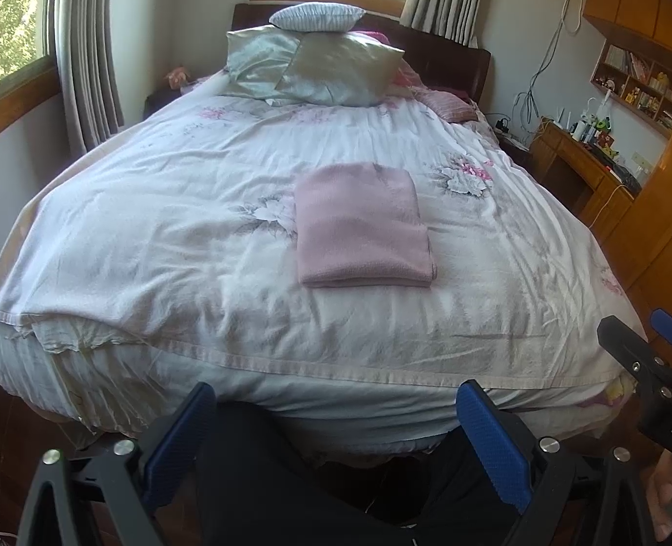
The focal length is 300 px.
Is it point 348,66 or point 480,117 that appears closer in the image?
point 348,66

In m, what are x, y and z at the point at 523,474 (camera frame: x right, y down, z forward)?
(0.051, 0.053, 0.055)

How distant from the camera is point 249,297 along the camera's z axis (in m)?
0.401

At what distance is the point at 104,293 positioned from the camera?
33.9 cm

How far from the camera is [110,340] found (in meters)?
0.334

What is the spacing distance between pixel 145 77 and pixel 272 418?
2125mm

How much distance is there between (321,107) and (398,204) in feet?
2.269

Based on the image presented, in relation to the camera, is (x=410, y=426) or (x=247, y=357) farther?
(x=410, y=426)

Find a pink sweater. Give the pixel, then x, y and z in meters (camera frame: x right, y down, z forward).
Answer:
(362, 226), at (0.041, -0.073, 0.465)

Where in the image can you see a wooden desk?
(580, 160)

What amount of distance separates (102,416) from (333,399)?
0.417 m

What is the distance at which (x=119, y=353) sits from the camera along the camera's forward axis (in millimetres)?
342

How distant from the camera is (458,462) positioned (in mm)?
386

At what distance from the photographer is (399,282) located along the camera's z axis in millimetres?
452

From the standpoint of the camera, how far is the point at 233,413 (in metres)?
0.370

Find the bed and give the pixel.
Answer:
[140, 238]

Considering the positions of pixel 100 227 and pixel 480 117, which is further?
pixel 480 117

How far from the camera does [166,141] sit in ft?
2.020

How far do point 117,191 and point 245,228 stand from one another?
0.945 ft

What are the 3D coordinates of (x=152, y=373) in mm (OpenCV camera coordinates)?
(-272, 143, 361)
